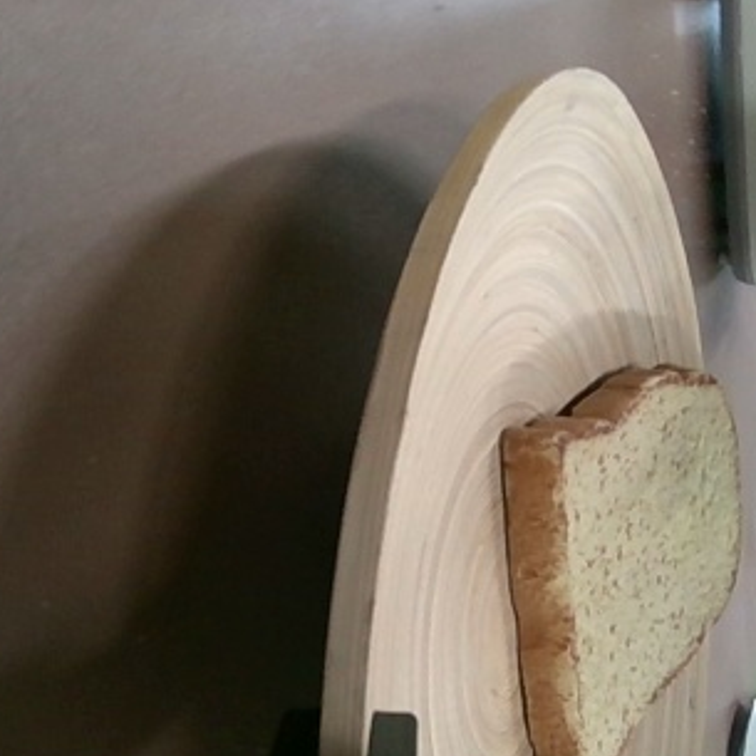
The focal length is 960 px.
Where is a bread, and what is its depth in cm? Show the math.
Pixel: (623, 487)
Edges: (613, 376), (637, 722)
Span in pixels = sqrt((637 - 613)^2 + (722 - 376)^2) = 347 px
Actual span: about 10.9 cm
Distance = focal length * actual span / span in pixels = 960 * 10.9 / 347 = 30.2 cm
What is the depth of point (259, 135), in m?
0.22
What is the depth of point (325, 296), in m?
0.24
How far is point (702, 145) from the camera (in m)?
0.68
